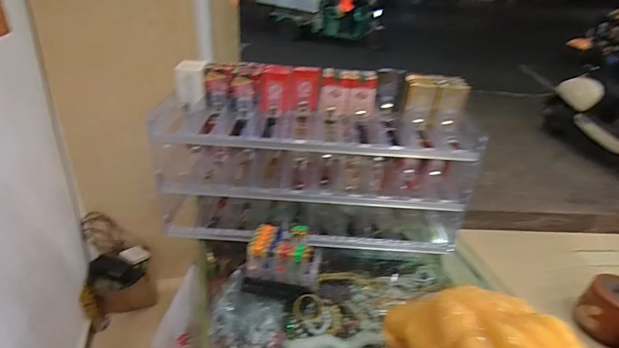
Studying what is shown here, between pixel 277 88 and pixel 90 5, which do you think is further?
pixel 90 5

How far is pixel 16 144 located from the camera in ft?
3.46

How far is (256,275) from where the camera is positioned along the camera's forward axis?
0.69m

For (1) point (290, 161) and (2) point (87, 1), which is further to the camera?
(2) point (87, 1)

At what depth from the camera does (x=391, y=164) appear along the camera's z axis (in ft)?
2.97

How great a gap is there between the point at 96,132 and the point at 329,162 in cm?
109.5

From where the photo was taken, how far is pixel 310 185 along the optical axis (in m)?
0.88

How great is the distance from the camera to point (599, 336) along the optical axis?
1.67 meters

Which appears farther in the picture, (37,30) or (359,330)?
(37,30)

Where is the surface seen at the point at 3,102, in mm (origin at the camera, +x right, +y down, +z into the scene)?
(-842, -197, 1053)

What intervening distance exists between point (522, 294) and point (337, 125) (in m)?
1.62

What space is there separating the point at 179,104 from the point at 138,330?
131.9 cm

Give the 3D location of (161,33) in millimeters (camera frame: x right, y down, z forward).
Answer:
(-575, -547, 1486)

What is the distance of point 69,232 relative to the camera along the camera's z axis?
1.41 metres

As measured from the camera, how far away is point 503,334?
1.474 ft

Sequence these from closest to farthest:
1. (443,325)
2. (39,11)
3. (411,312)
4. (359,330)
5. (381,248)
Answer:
1. (443,325)
2. (411,312)
3. (359,330)
4. (381,248)
5. (39,11)

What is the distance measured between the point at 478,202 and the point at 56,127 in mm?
2470

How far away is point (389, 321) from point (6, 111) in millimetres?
1144

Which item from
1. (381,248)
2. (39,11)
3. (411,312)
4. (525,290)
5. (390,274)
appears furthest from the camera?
(525,290)

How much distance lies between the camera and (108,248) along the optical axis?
1.69 metres

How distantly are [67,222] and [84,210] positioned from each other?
231 millimetres

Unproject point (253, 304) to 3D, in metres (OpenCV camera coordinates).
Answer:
(-0.109, 0.253, 0.742)

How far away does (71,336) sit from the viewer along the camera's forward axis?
1.39 metres
